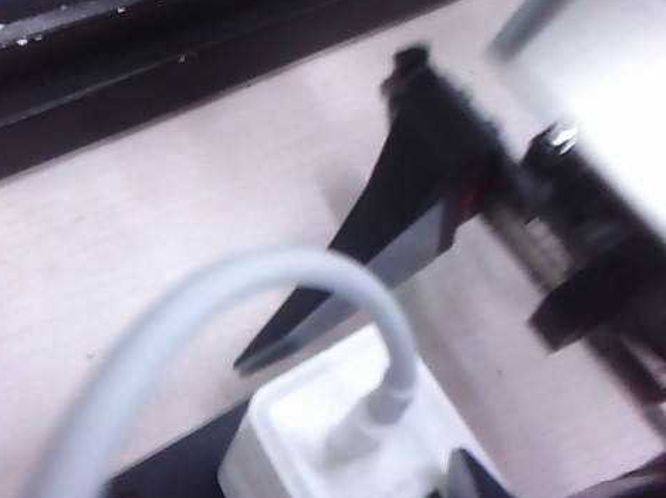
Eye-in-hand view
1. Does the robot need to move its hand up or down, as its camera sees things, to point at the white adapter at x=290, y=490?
Down, toward the white adapter at x=290, y=490.
